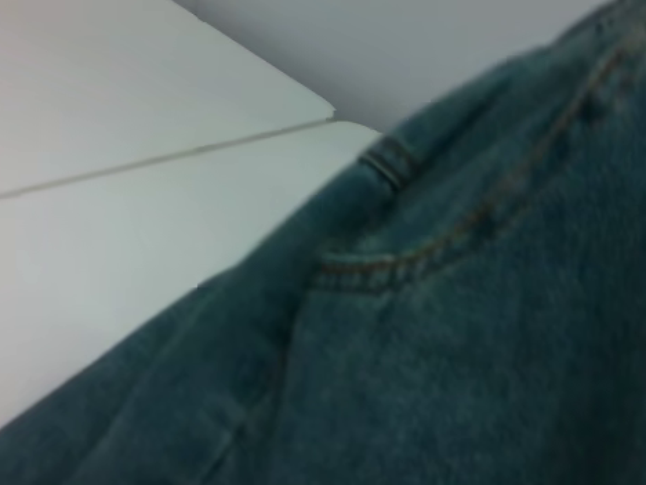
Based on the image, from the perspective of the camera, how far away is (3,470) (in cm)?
26.8

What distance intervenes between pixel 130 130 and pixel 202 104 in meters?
0.085

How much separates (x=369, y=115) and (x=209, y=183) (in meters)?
0.230

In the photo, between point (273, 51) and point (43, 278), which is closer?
point (43, 278)

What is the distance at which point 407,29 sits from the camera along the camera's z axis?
64.6cm

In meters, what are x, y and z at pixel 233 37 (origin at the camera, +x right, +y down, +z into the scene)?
(-0.078, -0.178, 0.737)

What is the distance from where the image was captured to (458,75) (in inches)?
24.98

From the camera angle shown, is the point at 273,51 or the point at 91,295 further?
the point at 273,51

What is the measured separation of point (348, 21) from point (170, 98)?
178 millimetres

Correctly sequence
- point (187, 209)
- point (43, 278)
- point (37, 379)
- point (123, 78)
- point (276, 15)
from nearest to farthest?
point (37, 379) → point (43, 278) → point (187, 209) → point (123, 78) → point (276, 15)

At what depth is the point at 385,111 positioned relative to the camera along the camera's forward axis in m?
0.675

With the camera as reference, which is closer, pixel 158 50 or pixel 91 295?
pixel 91 295

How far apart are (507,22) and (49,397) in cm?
43.4

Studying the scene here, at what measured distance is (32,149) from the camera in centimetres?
44.8

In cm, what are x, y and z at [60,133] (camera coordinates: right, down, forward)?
(-14.9, -6.2, 47.4)

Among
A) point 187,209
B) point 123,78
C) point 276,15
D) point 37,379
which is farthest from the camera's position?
point 276,15

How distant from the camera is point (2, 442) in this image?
277mm

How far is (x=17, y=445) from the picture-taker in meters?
0.278

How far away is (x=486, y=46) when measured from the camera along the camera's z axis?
0.617m

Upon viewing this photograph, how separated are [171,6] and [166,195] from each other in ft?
1.068

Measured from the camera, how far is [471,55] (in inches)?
24.62

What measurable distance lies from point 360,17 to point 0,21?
267mm

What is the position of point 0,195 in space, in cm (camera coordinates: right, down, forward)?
(-15.6, -2.3, 40.1)
